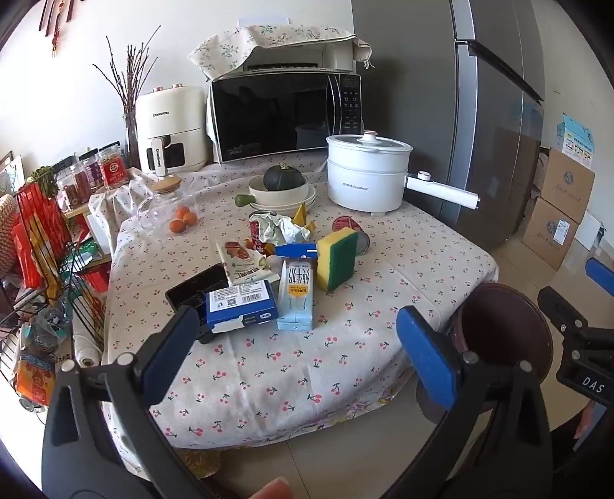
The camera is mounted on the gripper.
[request] Could you check which is nearer to the camera, the spot at (443, 174) or the spot at (181, 392)?
[reply] the spot at (181, 392)
[request] Tell me the distance from the viewpoint to the spot at (416, 274). (in millimetres) No need to be exact.
[reply] 382 mm
[request] How far back from the spot at (305, 420) is the spot at (426, 295) along the optical axis, in millimetres? No need to be exact.
[reply] 97 mm
[request] At what distance from the camera does the spot at (449, 176) appear, in millimetres? No need to be exact.
[reply] 577 mm
